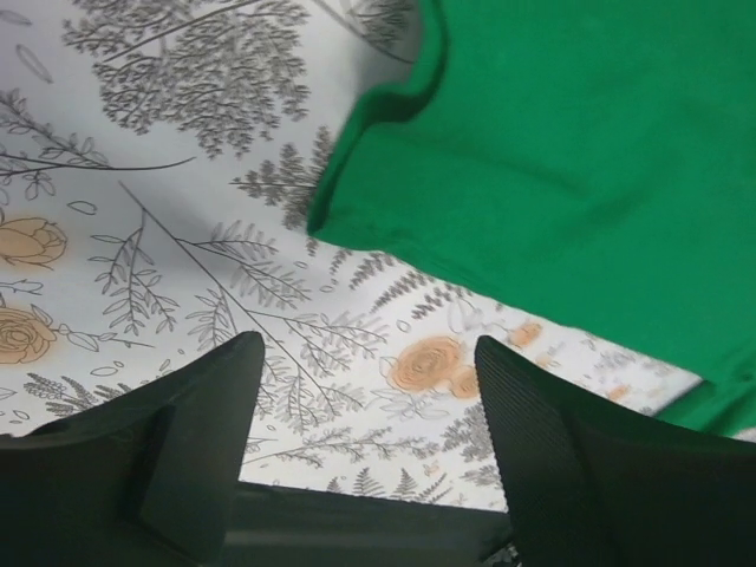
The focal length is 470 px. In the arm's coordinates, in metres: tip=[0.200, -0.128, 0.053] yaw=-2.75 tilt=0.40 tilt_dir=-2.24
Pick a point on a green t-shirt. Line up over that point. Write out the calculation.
Green t-shirt: at (558, 165)
Going straight down, the gripper lands at: (329, 272)
Gap right in the image ≈ 0.091 m
Gap up in the image ≈ 0.032 m
Image right, in the arm's axes = (cos(yaw), sin(yaw)) = (cos(-2.75), sin(-2.75)) = (-0.924, -0.382)
Image up, in the arm's axes = (-sin(yaw), cos(yaw)) = (0.382, -0.924)
Move = gap right × image right + gap up × image up = 0.091 × (-0.924, -0.382) + 0.032 × (0.382, -0.924) = (-0.072, -0.064) m
Target = tip + move = (0.200, -0.128) + (-0.072, -0.064) = (0.128, -0.192) m
Length of the move = √((-0.072)² + (-0.064)²) = 0.096 m
Lined up before the move (within 0.02 m)? 0.096 ≥ 0.02, so no
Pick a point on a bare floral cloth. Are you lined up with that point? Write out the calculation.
Bare floral cloth: at (154, 245)
Going straight down, the gripper lands at: (329, 272)
Gap right in the image ≈ -0.057 m
Gap up in the image ≈ 0.025 m
Image right, in the arm's axes = (cos(yaw), sin(yaw)) = (cos(-2.75), sin(-2.75)) = (-0.924, -0.382)
Image up, in the arm's axes = (-sin(yaw), cos(yaw)) = (0.382, -0.924)
Move = gap right × image right + gap up × image up = -0.057 × (-0.924, -0.382) + 0.025 × (0.382, -0.924) = (0.062, -0.001) m
Target = tip + move = (0.200, -0.128) + (0.062, -0.001) = (0.262, -0.129) m
Length of the move = √(0.062² + (-0.001)²) = 0.062 m
Lined up (within 0.02 m)? 0.062 ≥ 0.02, so no
